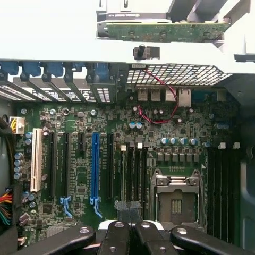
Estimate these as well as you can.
Prompt: farther from camera: pixel <14, 12> or the green board at <168, 29>?
Response: pixel <14, 12>

Prompt: Please tell me the depth of pixel <114, 18> as seen from the camera.
Response: 24.8 centimetres

Prompt: How far off is the CPU socket at <176, 197> from whoever took this picture?
Response: 29.6 centimetres

